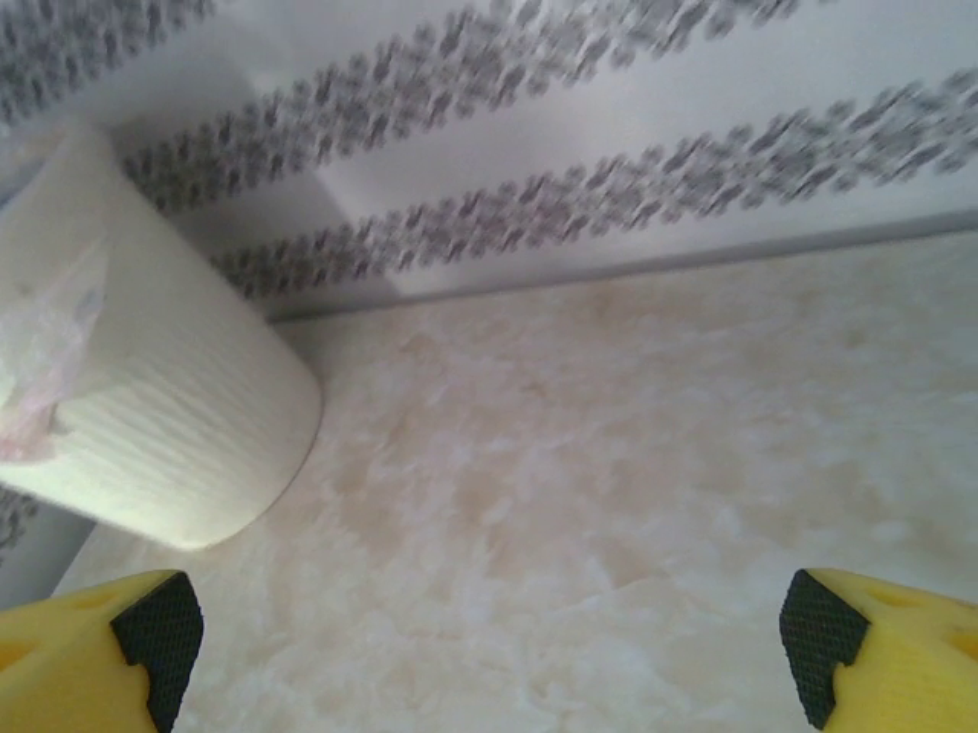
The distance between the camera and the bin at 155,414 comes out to 42.2 centimeters.
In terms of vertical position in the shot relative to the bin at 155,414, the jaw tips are further down.
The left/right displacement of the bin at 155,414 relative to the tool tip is 23.6 centimeters left.
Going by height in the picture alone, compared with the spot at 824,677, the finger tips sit higher.
